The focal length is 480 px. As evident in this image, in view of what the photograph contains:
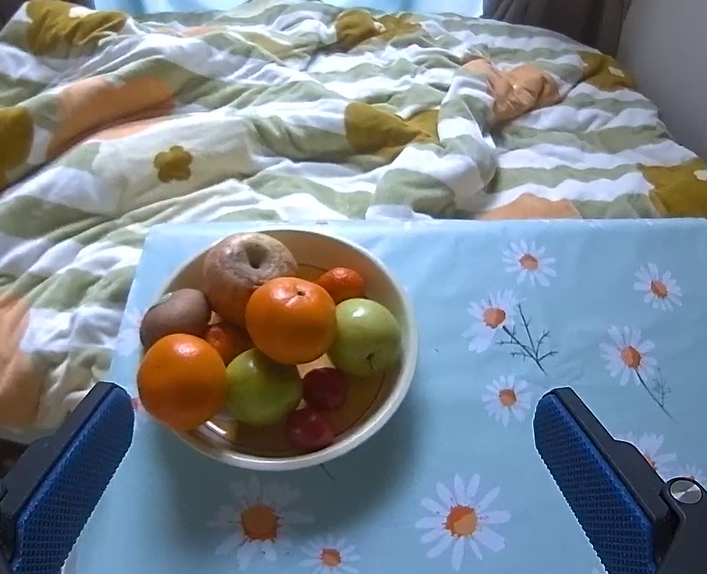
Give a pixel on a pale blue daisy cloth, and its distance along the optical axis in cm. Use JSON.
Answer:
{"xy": [494, 460], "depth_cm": 31.5}

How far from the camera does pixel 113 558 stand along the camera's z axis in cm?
25.5

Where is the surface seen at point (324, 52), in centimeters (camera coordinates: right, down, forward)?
(-6.6, -55.8, 104.1)

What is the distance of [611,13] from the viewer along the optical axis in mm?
1156

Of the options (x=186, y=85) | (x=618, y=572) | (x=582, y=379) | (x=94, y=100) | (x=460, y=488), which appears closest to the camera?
(x=618, y=572)

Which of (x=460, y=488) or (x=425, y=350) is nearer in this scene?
(x=460, y=488)

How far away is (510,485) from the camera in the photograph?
0.303 meters

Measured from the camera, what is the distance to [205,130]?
0.744 m

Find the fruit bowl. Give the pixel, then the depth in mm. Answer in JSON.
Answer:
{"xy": [402, 388], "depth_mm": 309}

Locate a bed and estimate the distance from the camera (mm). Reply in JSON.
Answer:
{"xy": [261, 150], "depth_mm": 764}

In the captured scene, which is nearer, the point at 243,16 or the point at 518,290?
the point at 518,290

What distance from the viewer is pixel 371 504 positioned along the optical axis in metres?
0.295

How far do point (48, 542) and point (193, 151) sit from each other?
2.446 ft

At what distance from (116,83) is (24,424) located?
61.0 centimetres

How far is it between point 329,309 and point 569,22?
149.8cm

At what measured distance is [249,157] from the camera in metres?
0.752

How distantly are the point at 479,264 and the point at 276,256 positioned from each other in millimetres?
189

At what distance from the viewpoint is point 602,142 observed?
33.68 inches

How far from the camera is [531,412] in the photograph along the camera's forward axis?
336 millimetres

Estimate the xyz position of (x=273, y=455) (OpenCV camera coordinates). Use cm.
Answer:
(-5.2, 11.1, 29.6)
